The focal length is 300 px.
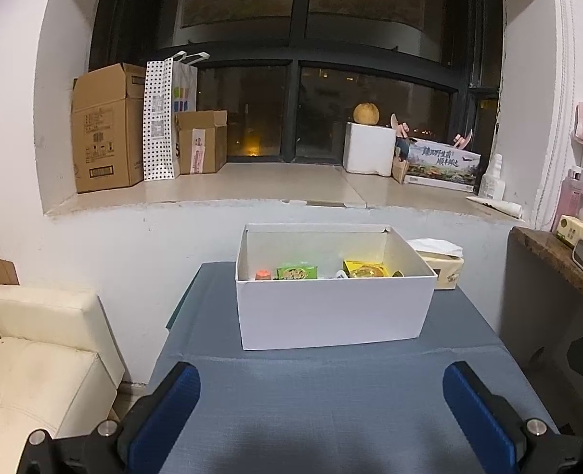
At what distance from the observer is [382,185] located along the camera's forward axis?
0.90m

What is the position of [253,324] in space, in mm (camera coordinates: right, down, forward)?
(-54, 119, 393)

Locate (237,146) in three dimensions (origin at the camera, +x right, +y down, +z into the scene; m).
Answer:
(-0.226, -0.372, 1.165)

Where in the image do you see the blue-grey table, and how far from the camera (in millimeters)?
(330, 451), 260 millimeters

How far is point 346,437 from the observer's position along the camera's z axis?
10.90 inches

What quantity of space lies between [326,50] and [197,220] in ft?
2.70

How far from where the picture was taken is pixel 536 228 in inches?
27.48

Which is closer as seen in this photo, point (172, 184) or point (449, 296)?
point (449, 296)

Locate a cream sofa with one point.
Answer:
[16,377]

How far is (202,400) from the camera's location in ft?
1.06

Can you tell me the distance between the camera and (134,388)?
90.4 centimetres

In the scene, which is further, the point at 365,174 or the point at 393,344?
the point at 365,174

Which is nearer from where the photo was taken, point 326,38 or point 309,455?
point 309,455

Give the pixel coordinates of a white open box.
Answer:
(330, 310)

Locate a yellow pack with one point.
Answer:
(363,269)

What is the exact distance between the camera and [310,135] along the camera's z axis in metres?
1.16

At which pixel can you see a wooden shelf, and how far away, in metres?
(570, 272), 0.456 metres

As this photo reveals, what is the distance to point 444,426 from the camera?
275 millimetres

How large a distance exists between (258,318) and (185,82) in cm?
91.2

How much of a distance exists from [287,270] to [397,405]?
12.59 inches

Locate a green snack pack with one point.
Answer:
(298, 272)

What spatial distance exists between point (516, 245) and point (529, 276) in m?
0.17

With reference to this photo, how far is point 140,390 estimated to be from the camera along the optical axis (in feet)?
2.97
